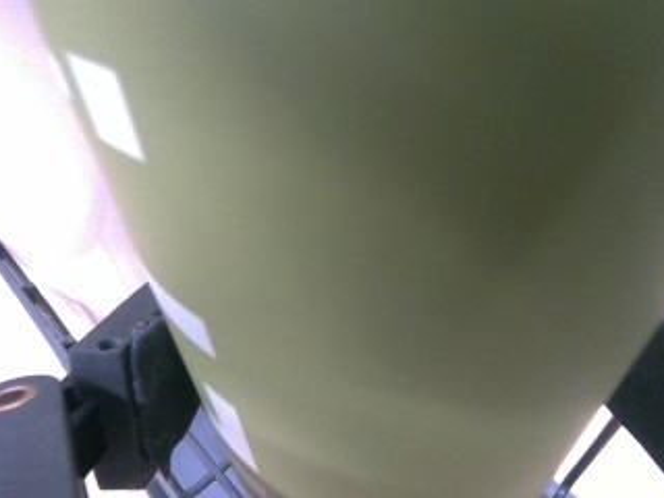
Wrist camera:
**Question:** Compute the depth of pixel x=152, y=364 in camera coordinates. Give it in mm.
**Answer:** Pixel x=152, y=364 sits about 71 millimetres away.

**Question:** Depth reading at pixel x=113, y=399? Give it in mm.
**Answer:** 67 millimetres from the camera.

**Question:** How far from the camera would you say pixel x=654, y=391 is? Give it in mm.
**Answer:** I'd estimate 70 millimetres.

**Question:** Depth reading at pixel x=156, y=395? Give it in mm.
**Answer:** 72 millimetres or so.

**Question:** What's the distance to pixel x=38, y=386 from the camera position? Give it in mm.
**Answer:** Looks like 63 millimetres.

